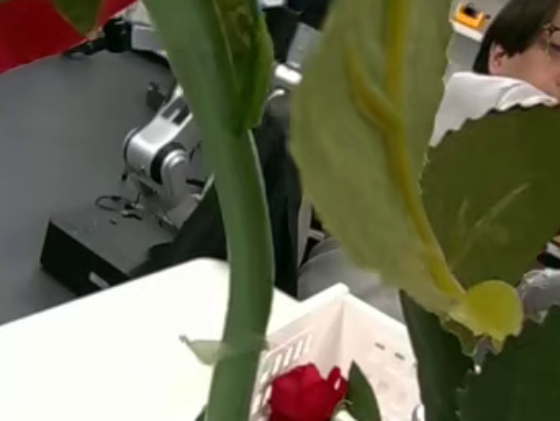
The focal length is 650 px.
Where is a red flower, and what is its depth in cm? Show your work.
Pixel: (300, 403)
Edge pixels: (281, 373), (329, 420)
Span in the image = sqrt((329 - 281)^2 + (420 - 373)^2) = 67 px
Physical span: about 6.7 cm
Distance = focal length * physical span / span in the image = 650 * 6.7 / 67 = 65.0 cm
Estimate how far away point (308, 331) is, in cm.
69.7
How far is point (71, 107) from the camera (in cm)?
398.1
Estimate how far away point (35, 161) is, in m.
3.036
